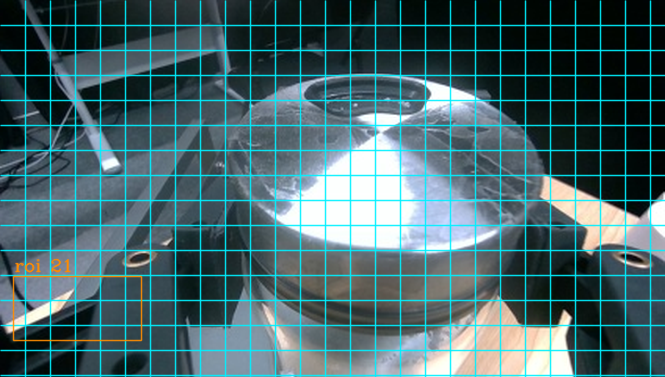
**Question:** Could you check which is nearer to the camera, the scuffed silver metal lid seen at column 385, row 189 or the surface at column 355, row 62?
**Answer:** The scuffed silver metal lid seen at column 385, row 189

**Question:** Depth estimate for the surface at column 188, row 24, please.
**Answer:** 1.87 m

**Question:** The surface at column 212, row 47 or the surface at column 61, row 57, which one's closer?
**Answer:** The surface at column 61, row 57

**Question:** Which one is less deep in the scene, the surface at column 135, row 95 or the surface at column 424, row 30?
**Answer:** The surface at column 424, row 30

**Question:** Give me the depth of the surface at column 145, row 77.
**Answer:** 1.86 m

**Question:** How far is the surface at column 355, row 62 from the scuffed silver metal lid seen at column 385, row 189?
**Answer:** 1.36 m

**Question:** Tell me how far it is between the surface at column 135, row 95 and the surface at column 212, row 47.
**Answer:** 0.49 m

